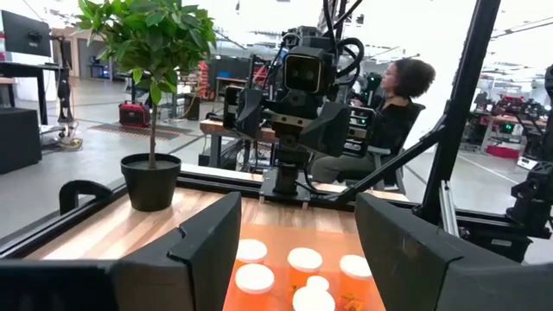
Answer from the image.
I need the actual distance from pixel column 46, row 91 to pixel column 252, row 112, not the on-screen one. A rough figure will do.
4.5 m
Depth to pixel column 46, row 91, please. A rough figure will do.
3.6 m
Judging by depth only, is pixel column 116, row 167 nearer to the viewer than pixel column 409, row 227? True or false?
false
How much distance separates the camera from pixel column 69, row 128? A rough figure will do.
3.5 m
Please report the distance between the lens and pixel column 502, row 149. A rough figure will do.
5.1 m
Work out whether pixel column 252, row 112 or pixel column 25, row 38 is the more distant one.
pixel column 25, row 38
